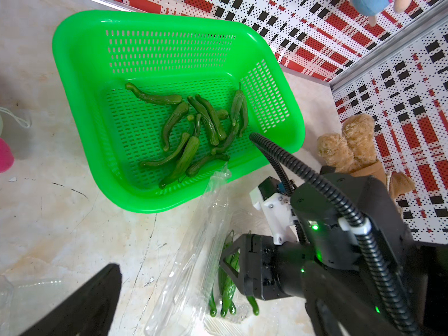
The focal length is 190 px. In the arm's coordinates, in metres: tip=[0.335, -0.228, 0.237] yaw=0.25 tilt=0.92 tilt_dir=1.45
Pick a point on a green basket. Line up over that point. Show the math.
Green basket: at (186, 56)
Where the gripper would land: (146, 253)
Offset right in the picture ≈ 0.030 m
Offset up in the picture ≈ 0.335 m
Picture right, in the arm's axes = (cos(yaw), sin(yaw)) = (cos(0.25), sin(0.25)) = (0.969, 0.247)
Picture up, in the arm's axes = (-sin(yaw), cos(yaw)) = (-0.247, 0.969)
Move = offset right * picture right + offset up * picture up = 0.030 * (0.969, 0.247) + 0.335 * (-0.247, 0.969) = (-0.054, 0.332) m
Target = tip + move = (0.335, -0.228) + (-0.054, 0.332) = (0.281, 0.104) m
Length of the move = sqrt((-0.054)^2 + 0.332^2) = 0.336 m
Lined up already (within 0.02 m)? 0.336 >= 0.02, so no
